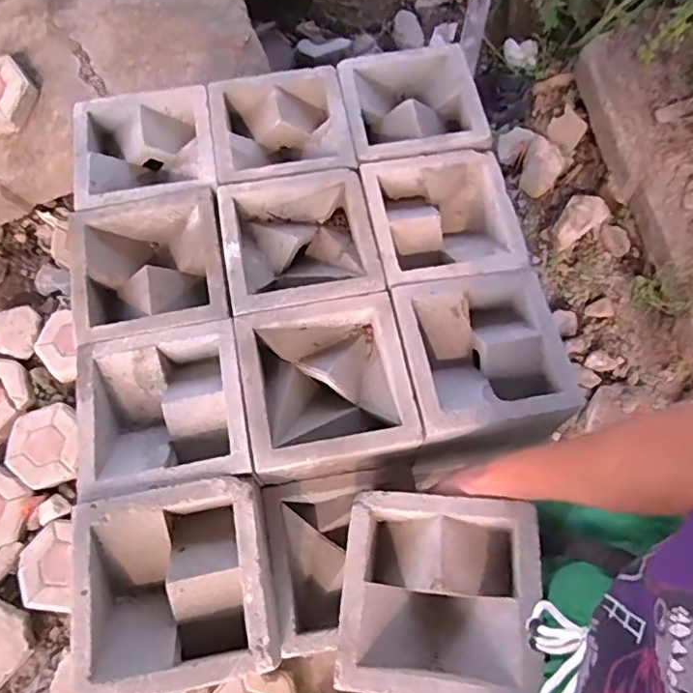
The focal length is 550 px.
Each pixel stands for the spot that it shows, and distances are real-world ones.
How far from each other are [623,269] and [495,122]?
58.9cm

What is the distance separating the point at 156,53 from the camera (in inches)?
57.67

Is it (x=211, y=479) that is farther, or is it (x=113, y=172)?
(x=113, y=172)

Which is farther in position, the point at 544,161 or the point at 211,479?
the point at 544,161

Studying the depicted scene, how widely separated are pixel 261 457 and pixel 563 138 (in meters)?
1.43

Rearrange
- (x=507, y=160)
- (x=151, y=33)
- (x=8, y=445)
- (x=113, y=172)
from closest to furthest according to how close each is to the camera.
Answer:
(x=113, y=172), (x=8, y=445), (x=151, y=33), (x=507, y=160)

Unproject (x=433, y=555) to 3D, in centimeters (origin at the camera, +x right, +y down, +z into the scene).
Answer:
(9.3, 22.3, 58.7)

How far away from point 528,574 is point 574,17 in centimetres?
160.5

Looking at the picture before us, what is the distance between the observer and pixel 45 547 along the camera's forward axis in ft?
4.21

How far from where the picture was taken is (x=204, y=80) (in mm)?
1452

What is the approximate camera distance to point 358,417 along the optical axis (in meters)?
0.69

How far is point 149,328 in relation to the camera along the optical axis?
69.0 centimetres

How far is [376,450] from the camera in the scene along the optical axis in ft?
2.13

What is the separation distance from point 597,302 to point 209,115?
1.16m

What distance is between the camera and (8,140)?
1429 mm

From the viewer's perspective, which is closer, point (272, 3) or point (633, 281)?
point (633, 281)

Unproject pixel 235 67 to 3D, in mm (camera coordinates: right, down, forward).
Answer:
(-301, -755, 1500)

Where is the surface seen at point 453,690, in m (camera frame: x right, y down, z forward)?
(0.100, 0.322, 0.512)

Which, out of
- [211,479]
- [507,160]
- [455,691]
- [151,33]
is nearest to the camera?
[455,691]

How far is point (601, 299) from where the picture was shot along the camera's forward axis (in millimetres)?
1514

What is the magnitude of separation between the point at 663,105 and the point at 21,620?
191.5 cm

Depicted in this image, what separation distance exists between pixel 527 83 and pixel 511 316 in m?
1.22

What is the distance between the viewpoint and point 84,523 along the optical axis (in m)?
0.59
